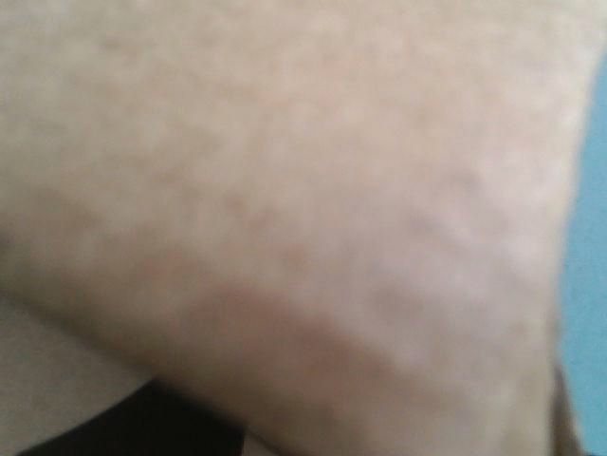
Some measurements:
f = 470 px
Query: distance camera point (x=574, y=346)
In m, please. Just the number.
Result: 0.214
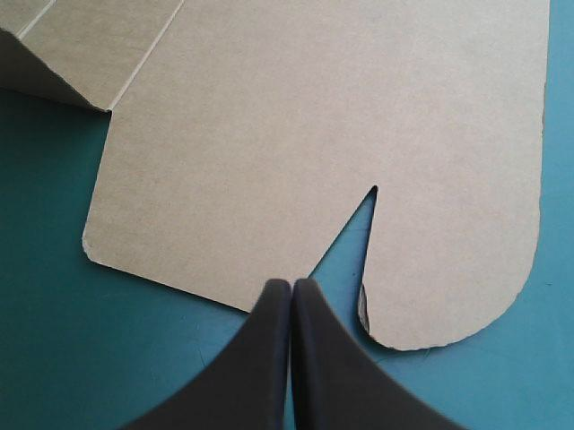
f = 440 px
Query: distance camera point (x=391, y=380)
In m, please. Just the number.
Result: 0.075
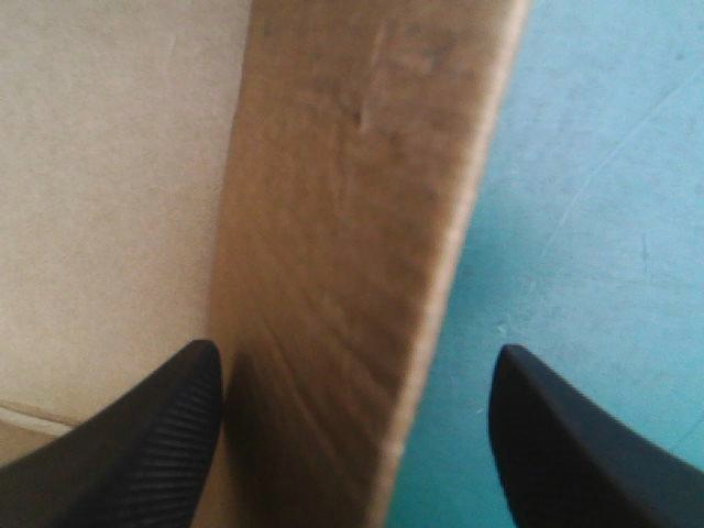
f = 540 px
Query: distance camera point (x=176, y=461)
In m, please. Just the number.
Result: 0.095
